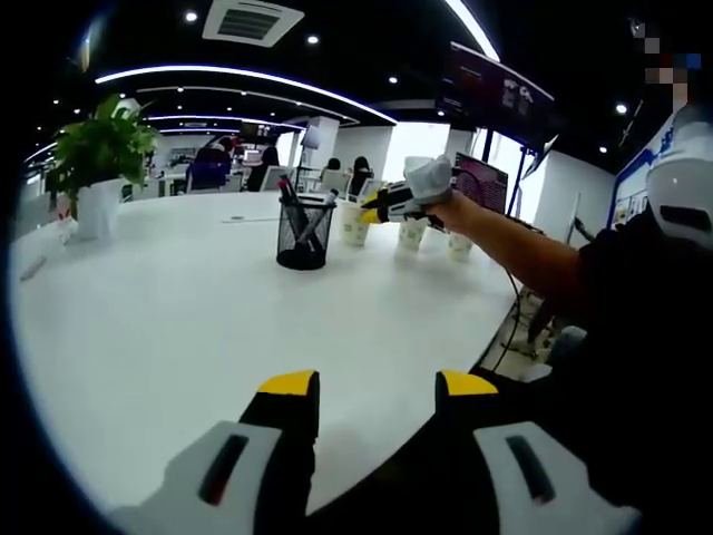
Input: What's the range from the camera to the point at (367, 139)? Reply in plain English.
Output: The distance between the lens and the point at (367, 139) is 565.6 centimeters.
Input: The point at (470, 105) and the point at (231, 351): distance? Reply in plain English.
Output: The segment joining the point at (470, 105) and the point at (231, 351) has a length of 110.4 centimeters.
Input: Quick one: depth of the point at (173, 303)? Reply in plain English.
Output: In this image, the depth of the point at (173, 303) is roughly 19.2 centimeters.
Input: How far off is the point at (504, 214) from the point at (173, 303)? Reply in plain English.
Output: From the point at (173, 303) to the point at (504, 214) it is 122.6 centimeters.
